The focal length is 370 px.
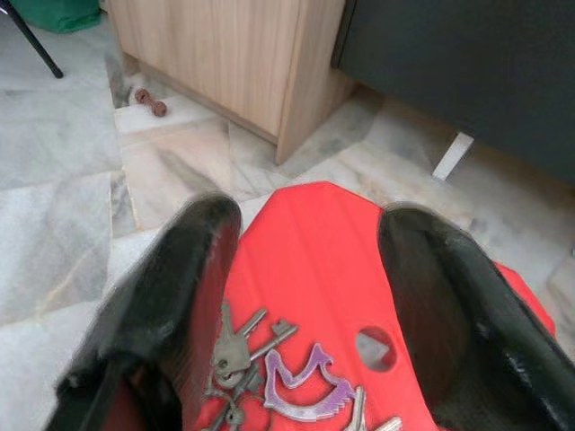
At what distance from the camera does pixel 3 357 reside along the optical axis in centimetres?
60.0

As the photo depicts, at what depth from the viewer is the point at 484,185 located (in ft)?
3.306

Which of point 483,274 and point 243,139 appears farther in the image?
point 243,139

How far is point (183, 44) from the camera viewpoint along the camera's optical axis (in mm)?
844

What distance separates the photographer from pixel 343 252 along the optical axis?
29.9 cm

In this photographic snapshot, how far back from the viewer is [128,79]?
1.050 metres

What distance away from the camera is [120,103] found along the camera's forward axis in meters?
0.984

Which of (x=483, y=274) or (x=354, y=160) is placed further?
(x=354, y=160)

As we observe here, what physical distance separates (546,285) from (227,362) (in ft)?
2.902

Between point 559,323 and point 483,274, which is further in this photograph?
point 559,323

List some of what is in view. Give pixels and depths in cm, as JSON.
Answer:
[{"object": "red stool", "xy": [314, 241], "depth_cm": 30.2}, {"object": "purple fob", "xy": [305, 382], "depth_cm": 24.3}]

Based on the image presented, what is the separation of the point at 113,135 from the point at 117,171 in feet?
0.401

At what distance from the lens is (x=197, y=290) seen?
6.2 cm

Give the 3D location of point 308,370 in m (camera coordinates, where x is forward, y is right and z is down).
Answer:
(0.243, 0.015, 0.108)

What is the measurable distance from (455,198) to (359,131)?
329mm

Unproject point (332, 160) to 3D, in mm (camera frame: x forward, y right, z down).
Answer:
(979, 125, -136)

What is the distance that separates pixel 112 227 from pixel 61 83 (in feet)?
1.729

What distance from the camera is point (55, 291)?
0.675 m
